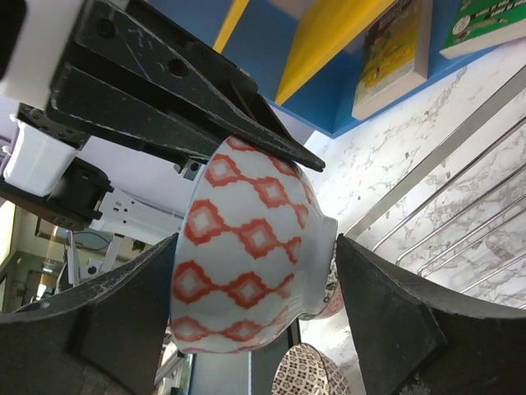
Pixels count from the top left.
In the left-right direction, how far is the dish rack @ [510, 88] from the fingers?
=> Right: 16.6 centimetres
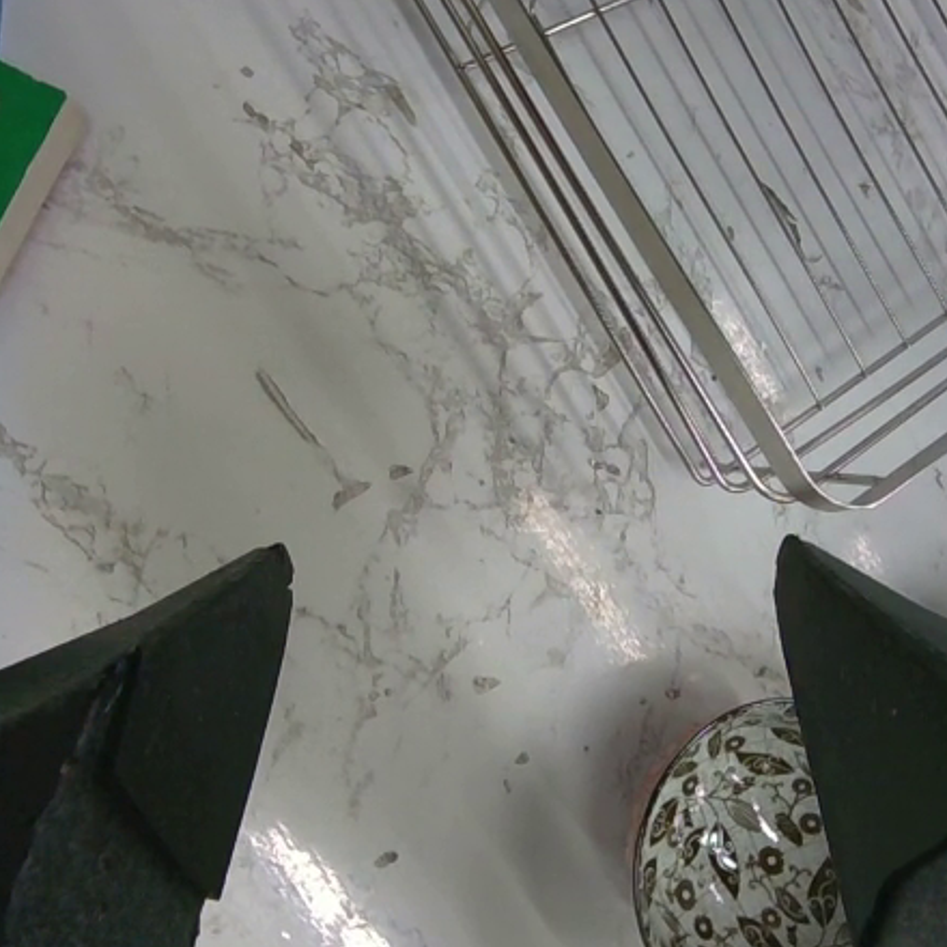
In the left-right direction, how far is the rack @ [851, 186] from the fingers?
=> Right: 15.7 centimetres
